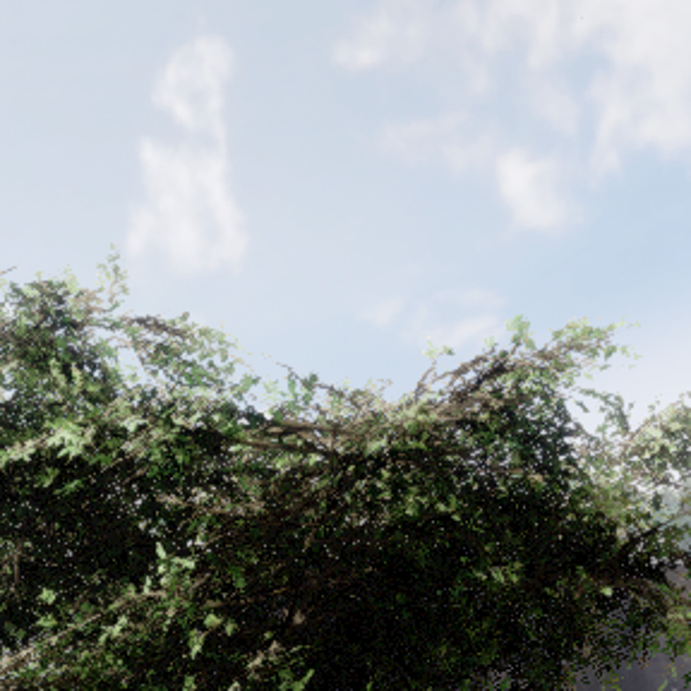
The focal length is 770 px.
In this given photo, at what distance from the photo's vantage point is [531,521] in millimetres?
6781

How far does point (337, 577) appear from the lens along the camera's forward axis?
5438mm

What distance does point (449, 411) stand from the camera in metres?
4.91

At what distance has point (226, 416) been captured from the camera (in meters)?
4.94
